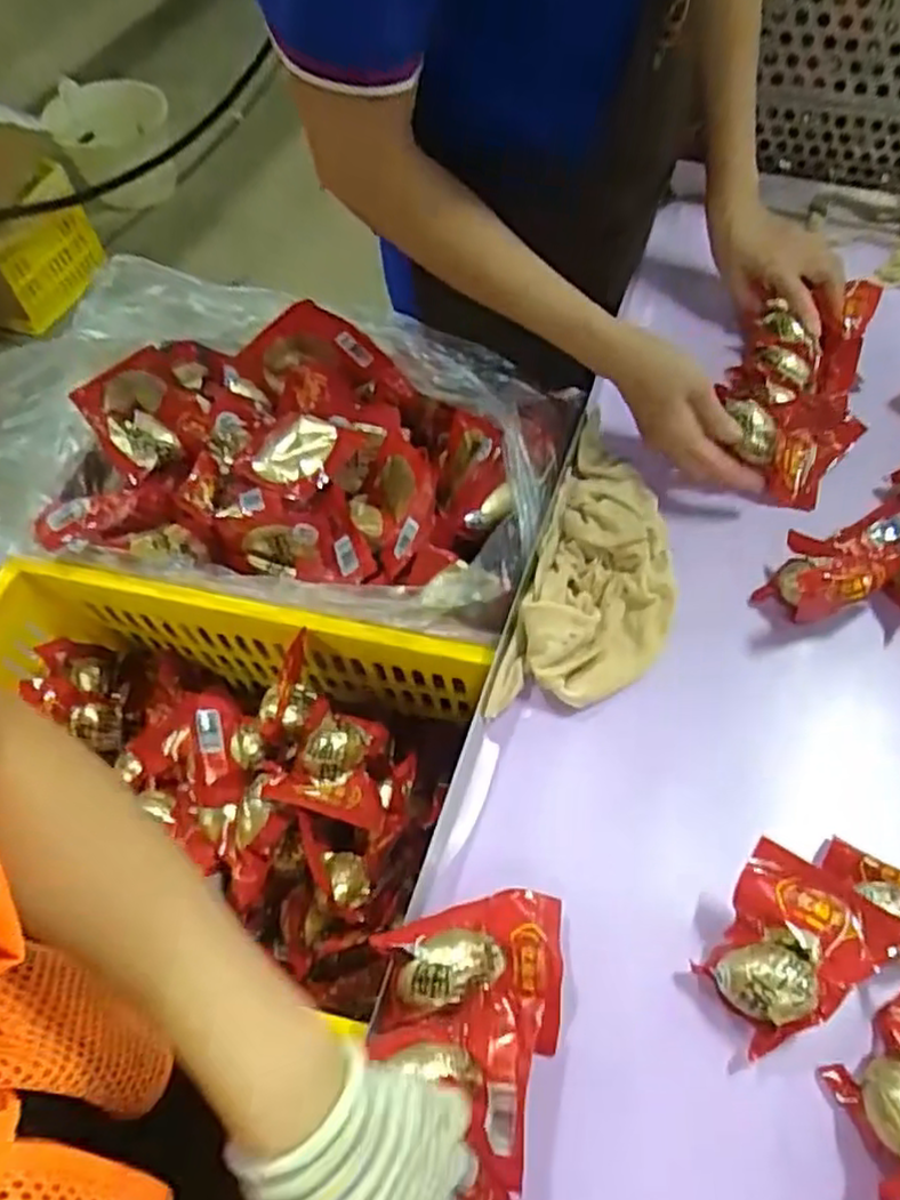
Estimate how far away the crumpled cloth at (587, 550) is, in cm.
64.7
